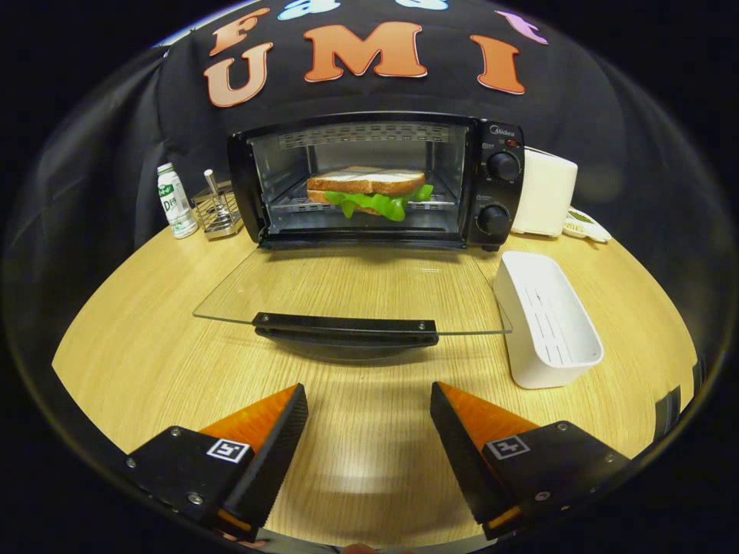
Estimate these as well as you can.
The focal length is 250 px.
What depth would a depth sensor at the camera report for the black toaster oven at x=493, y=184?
The black toaster oven at x=493, y=184 has a depth from the camera of 23.1 centimetres.

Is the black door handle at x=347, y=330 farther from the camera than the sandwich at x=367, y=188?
No

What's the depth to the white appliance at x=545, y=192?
In this image, the depth of the white appliance at x=545, y=192 is roughly 27.9 centimetres.

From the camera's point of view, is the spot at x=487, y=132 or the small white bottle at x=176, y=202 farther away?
Between the small white bottle at x=176, y=202 and the spot at x=487, y=132, the greater distance from the camera belongs to the small white bottle at x=176, y=202.

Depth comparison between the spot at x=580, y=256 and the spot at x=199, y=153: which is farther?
Between the spot at x=199, y=153 and the spot at x=580, y=256, the one that lies farther from the camera is the spot at x=199, y=153.

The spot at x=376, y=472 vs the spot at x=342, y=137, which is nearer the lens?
Checking the spot at x=376, y=472 against the spot at x=342, y=137, the one with less depth is the spot at x=376, y=472.

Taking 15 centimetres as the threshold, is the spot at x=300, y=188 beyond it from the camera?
Yes

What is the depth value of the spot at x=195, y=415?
Relative to the camera, the spot at x=195, y=415 sits at a depth of 15.1 centimetres.

